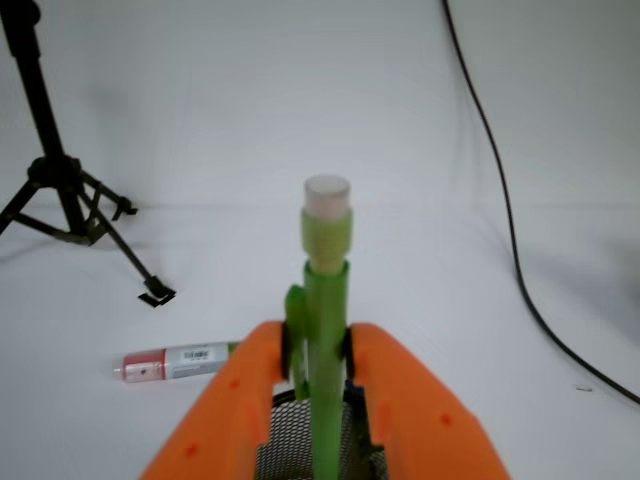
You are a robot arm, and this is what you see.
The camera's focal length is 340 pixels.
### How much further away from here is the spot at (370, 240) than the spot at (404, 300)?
3.3 in

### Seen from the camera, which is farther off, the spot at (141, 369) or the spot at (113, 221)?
the spot at (113, 221)

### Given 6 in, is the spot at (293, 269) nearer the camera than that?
nope

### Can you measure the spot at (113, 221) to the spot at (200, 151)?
5.1 in

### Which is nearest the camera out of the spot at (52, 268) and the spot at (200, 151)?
the spot at (52, 268)

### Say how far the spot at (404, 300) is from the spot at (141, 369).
9.6 in

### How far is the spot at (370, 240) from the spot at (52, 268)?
13.3 in

